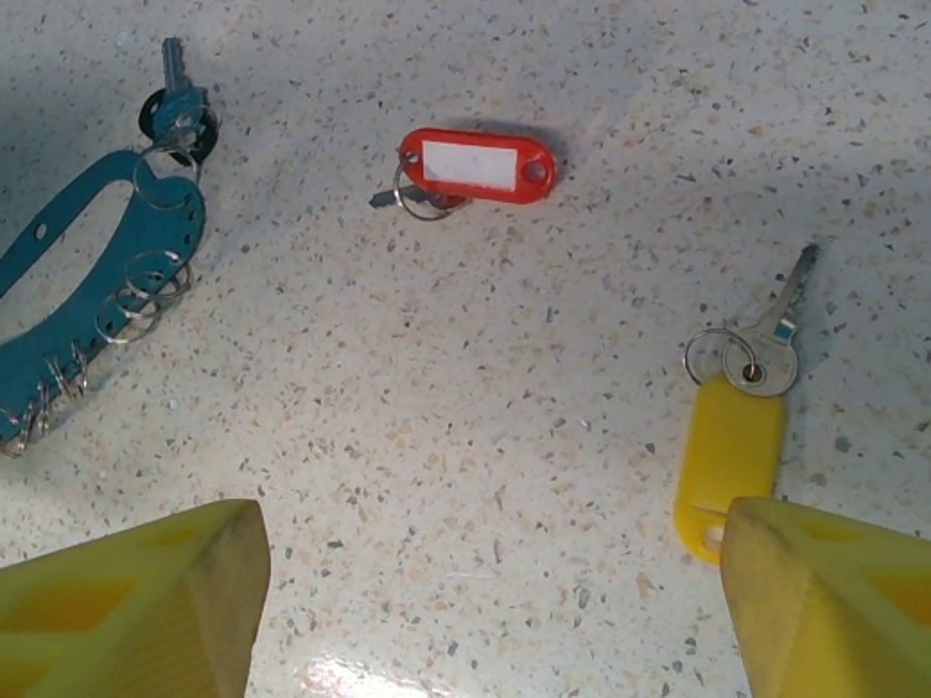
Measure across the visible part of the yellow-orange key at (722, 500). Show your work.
True size ≈ 4.3 cm
Opposite edges: (710, 562), (744, 393)
Apparent size = √((744 - 710)² + (562 - 393)²) = 172 px
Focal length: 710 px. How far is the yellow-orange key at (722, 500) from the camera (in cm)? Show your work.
Depth = focal length · true size / apparent size = 710 · 4.3 / 172 = 17.8 cm
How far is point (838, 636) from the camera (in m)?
0.07
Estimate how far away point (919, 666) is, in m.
0.06
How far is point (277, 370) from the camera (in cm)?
24.2
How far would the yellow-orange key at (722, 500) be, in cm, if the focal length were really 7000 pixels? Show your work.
Depth = focal length · true size / apparent size = 7000 · 4.3 / 172 = 175.0 cm
